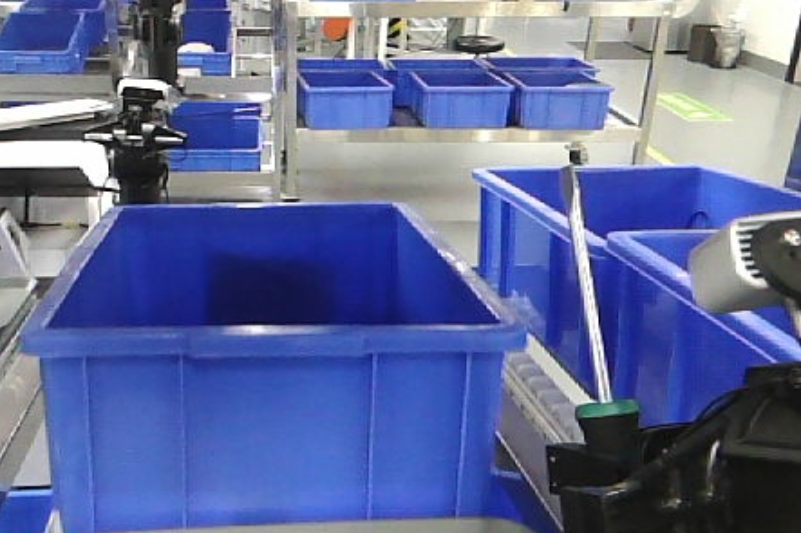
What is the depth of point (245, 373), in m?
0.635
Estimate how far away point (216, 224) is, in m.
1.052
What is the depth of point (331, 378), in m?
0.638
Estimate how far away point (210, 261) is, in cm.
106.8
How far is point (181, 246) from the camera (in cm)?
105.3
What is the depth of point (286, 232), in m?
1.052
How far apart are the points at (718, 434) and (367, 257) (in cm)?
78.5
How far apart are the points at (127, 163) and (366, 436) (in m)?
1.003
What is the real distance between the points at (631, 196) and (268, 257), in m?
0.612
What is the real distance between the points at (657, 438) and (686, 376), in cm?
46.5
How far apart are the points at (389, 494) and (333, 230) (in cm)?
45.8
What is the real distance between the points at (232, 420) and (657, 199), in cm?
94.4
